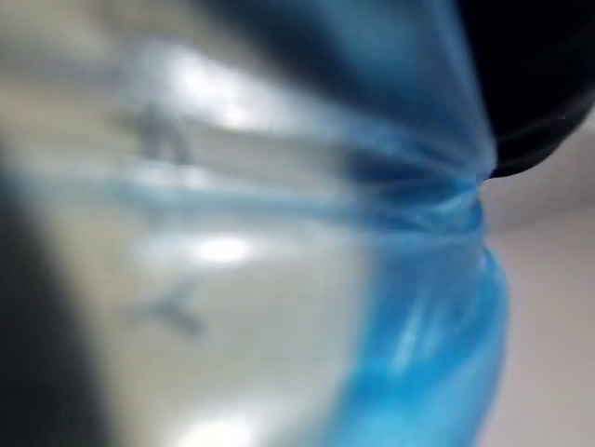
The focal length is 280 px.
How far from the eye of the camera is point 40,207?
4.90 inches

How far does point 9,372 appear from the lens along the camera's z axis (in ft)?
0.464
